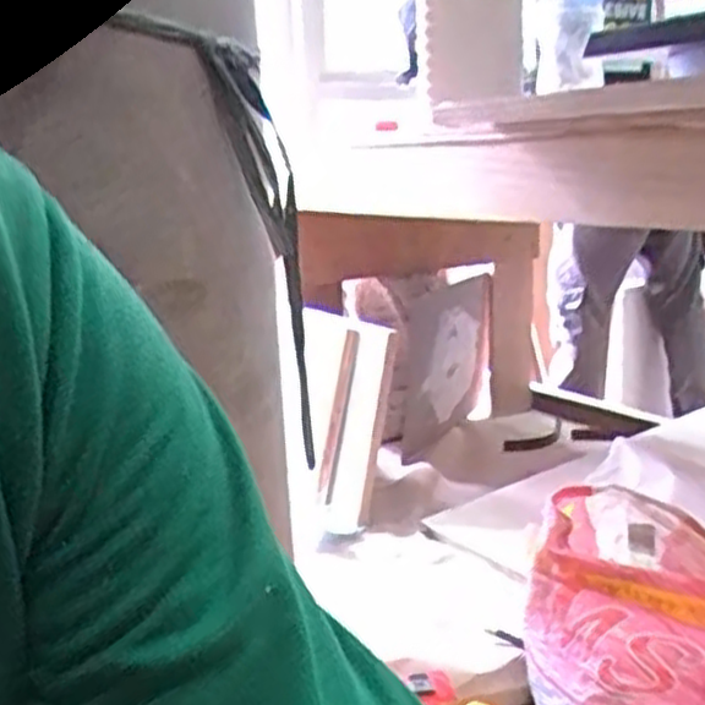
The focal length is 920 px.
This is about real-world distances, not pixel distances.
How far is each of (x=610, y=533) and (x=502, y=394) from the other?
3.506ft

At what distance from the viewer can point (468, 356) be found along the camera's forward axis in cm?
175.4

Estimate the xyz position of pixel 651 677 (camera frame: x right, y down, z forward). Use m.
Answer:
(0.241, 0.261, 0.719)

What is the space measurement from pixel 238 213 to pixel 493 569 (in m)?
0.634

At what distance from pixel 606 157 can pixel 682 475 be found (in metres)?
0.539

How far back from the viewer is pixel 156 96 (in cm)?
63.4

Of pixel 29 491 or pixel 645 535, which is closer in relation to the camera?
pixel 29 491

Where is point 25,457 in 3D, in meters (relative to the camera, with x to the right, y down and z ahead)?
(-0.086, 0.028, 0.246)

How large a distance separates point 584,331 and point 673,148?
139.5 cm

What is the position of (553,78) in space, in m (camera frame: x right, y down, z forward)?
(0.249, -0.336, 1.156)

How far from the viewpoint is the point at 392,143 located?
4.216 feet

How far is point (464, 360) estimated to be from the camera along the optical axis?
1751 mm

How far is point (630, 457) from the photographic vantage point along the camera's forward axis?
4.232 ft

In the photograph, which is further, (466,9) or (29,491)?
(466,9)

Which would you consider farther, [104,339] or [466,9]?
[466,9]

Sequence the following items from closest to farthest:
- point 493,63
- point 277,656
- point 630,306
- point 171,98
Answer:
point 277,656 < point 171,98 < point 493,63 < point 630,306

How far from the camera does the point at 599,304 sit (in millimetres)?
2212

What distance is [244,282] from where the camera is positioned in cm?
69.5

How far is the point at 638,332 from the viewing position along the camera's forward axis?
7.923ft

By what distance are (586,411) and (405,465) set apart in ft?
1.456

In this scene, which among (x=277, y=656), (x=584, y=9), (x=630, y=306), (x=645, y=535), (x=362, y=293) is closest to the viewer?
(x=277, y=656)

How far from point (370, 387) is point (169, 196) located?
2.351ft

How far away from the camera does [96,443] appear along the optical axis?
262mm
